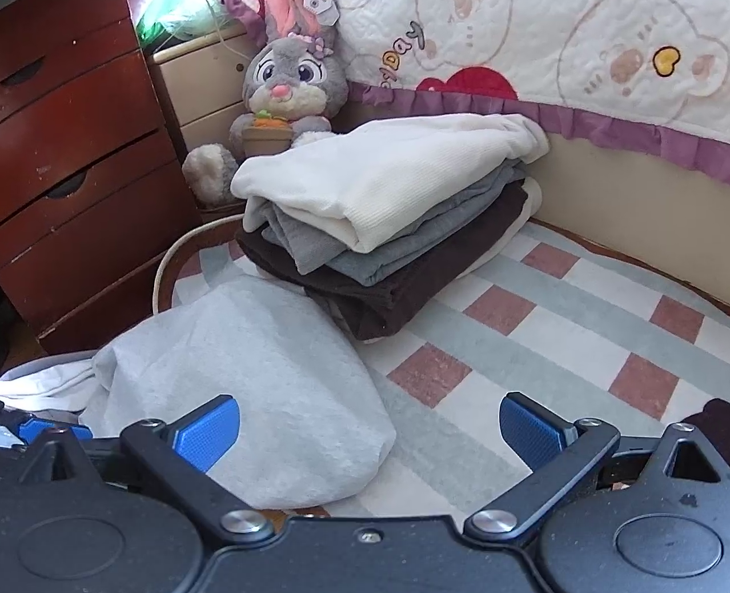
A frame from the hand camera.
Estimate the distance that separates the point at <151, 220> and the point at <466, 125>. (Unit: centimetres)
~51.1 centimetres
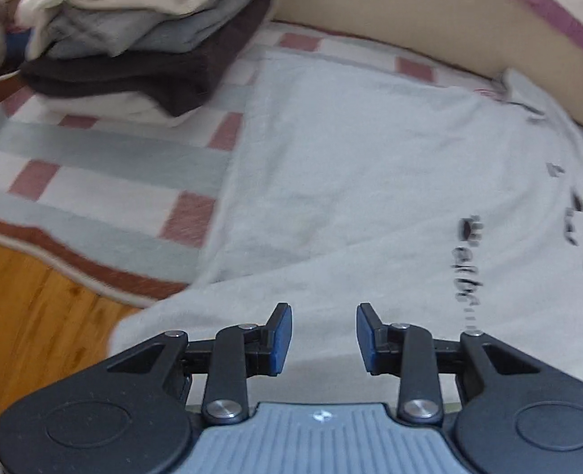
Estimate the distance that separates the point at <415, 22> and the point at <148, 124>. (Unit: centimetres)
~47.1 centimetres
